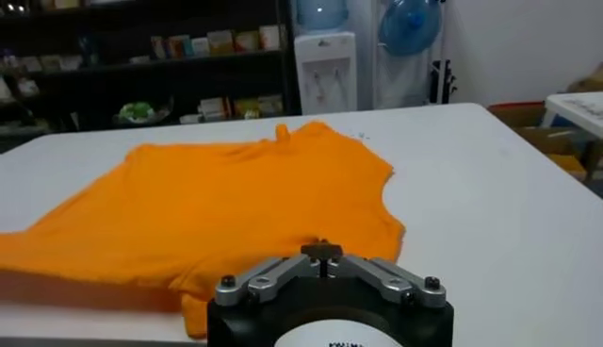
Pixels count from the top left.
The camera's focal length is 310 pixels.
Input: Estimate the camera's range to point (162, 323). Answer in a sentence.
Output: The photo places point (162, 323) at a depth of 30.1 cm.
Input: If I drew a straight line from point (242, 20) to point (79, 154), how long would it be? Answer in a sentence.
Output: A straight line from point (242, 20) to point (79, 154) would be 138.2 cm long.
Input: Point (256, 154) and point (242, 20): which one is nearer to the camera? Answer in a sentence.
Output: In the comparison between point (256, 154) and point (242, 20), the closer to the camera is point (256, 154).
